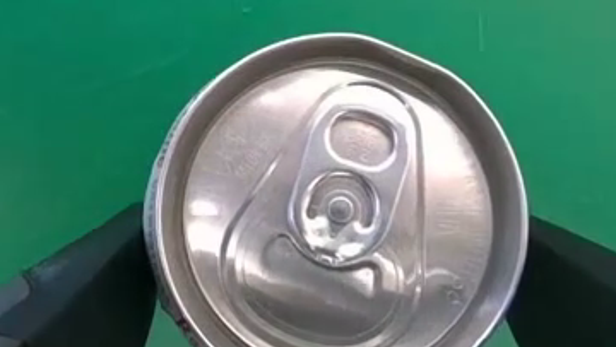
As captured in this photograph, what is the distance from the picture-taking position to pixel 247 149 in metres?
0.090

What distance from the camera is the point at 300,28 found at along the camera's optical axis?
205mm

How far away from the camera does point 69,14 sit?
196mm

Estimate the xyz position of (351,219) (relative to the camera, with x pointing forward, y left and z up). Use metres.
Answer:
(0.089, -0.007, -0.007)

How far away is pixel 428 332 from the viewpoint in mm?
89

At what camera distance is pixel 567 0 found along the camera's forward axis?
216mm

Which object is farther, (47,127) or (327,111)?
(47,127)

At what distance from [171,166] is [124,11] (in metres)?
0.135

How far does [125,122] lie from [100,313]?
13.2 cm

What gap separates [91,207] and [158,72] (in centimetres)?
5.4

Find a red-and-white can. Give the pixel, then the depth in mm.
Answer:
(337,219), 88 mm

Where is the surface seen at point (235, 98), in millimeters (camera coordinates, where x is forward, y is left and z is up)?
(91, 12, 13)

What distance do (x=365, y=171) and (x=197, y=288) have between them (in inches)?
1.26

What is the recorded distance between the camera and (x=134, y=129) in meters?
0.197

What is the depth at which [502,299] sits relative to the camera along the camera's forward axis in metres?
0.089

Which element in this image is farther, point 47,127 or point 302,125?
point 47,127

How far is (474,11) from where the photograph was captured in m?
0.212
